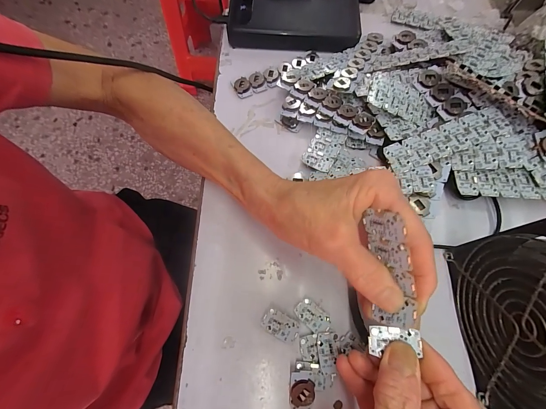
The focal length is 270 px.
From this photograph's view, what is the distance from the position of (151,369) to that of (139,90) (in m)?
0.34

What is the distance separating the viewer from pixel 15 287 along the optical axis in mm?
204

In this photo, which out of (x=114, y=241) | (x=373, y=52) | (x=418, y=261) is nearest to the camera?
(x=418, y=261)

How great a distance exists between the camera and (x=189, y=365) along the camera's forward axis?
0.21m

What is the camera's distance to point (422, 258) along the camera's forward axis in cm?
15.2

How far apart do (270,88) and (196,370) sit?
0.28 m

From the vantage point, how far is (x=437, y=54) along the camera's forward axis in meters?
0.27

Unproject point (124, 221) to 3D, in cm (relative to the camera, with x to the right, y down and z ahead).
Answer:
(-20.7, 2.3, 37.7)

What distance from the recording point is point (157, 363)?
360 millimetres

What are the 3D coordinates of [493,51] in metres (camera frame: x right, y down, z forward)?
(0.222, -0.154, 0.270)

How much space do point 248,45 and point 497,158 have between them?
0.937 feet

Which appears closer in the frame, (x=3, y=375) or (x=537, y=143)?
(x=3, y=375)

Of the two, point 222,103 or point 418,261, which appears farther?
point 222,103

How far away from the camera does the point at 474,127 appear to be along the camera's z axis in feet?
0.79

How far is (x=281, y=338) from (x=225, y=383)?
0.175 ft

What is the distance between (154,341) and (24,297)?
0.605 ft

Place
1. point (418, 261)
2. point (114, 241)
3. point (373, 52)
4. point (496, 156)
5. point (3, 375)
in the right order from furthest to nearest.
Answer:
1. point (114, 241)
2. point (373, 52)
3. point (496, 156)
4. point (3, 375)
5. point (418, 261)

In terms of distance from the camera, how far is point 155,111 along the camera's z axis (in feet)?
0.79

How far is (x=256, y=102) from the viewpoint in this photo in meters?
0.30

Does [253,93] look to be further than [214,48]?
No

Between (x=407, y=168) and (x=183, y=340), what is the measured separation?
0.789 feet

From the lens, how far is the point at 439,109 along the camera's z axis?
0.26 meters

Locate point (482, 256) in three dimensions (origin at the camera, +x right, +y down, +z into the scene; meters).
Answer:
(0.154, 0.038, 0.197)
